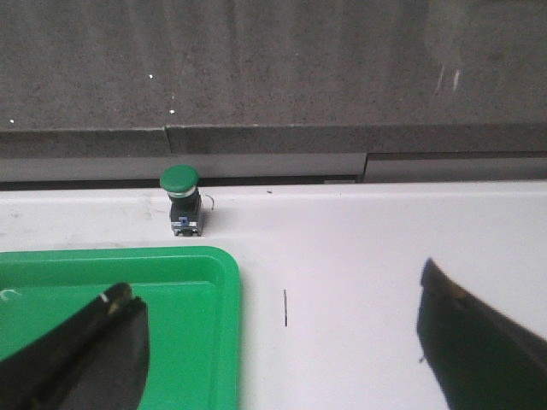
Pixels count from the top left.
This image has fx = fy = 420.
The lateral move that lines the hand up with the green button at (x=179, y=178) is 3.8 inches left.
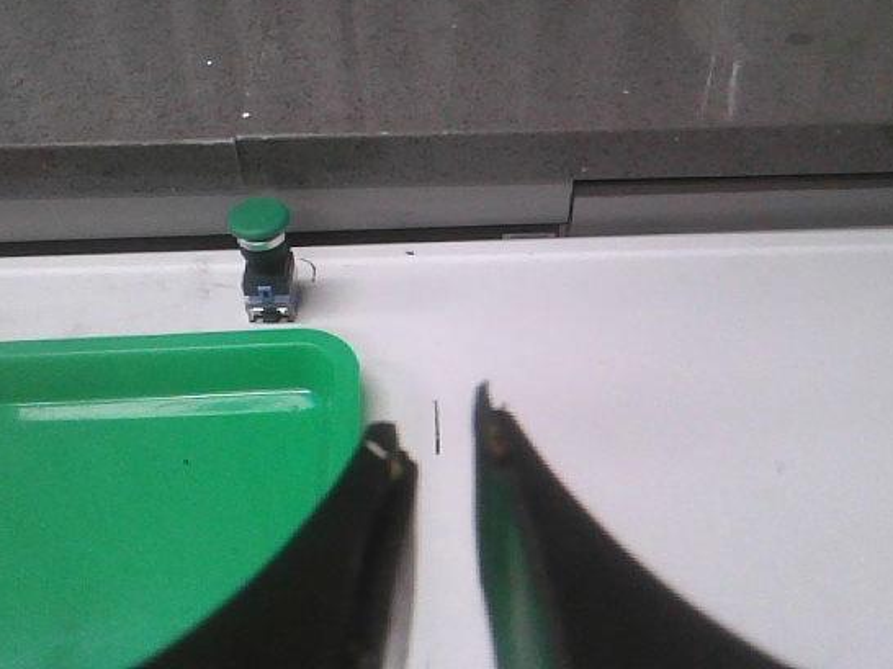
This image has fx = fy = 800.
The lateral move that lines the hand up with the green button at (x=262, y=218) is 4.1 inches left.
